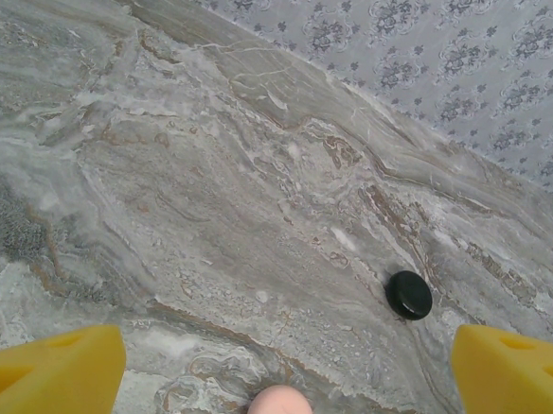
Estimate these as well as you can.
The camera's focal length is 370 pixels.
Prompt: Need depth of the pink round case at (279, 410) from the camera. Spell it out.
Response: ten inches

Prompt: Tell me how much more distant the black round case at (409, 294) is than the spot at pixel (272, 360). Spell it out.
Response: three inches

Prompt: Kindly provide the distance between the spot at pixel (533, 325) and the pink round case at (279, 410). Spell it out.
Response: fifteen inches

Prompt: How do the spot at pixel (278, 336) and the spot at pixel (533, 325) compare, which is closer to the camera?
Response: the spot at pixel (278, 336)

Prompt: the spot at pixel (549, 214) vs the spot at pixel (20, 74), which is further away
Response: the spot at pixel (549, 214)

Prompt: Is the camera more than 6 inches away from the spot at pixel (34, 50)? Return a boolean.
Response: true

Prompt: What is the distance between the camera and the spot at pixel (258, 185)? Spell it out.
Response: fourteen inches

